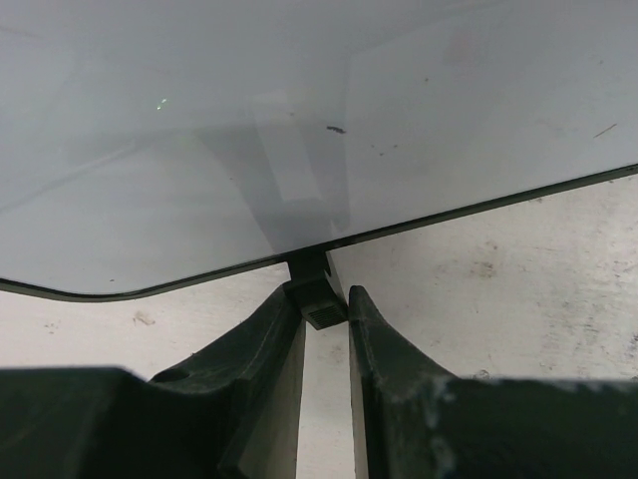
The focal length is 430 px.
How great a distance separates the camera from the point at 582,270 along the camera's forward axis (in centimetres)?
14.9

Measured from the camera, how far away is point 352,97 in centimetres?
6.7

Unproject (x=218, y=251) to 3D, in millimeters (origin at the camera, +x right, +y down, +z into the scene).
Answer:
(-27, 3, 120)

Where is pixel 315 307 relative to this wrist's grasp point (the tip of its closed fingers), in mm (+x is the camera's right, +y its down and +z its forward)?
(-3, 2, -18)

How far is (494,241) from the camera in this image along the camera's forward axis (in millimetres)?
149

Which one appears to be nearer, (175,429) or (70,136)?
(175,429)

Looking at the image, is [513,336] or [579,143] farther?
[513,336]

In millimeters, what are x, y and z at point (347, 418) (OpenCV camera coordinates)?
(12, 76, 181)

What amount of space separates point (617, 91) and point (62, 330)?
204 millimetres

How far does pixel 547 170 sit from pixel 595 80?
0.119 ft

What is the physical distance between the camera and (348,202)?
104 mm

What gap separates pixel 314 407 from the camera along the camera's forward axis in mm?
181

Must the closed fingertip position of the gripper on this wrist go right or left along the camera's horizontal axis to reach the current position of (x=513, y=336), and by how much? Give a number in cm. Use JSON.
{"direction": "right", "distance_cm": 7.3}

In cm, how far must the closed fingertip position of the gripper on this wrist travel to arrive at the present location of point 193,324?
5.9

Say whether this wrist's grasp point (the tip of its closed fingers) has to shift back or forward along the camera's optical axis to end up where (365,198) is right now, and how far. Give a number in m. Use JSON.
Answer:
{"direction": "back", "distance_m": 0.046}

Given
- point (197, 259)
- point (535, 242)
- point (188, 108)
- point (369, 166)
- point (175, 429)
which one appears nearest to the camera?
point (175, 429)

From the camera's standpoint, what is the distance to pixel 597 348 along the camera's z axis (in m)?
0.158

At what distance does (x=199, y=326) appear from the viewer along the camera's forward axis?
0.174 metres

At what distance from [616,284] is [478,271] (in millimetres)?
50

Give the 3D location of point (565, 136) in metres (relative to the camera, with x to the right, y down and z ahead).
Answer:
(0.053, -0.022, 0.089)

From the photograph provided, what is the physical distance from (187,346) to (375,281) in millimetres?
82

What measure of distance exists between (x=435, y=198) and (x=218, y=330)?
0.105 m

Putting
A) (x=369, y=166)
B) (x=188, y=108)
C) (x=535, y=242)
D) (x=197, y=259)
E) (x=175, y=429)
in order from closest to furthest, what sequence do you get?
(x=175, y=429)
(x=188, y=108)
(x=369, y=166)
(x=197, y=259)
(x=535, y=242)

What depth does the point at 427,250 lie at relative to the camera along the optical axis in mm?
153

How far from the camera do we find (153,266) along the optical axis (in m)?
0.121

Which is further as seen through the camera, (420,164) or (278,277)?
(278,277)

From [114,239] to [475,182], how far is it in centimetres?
8.6
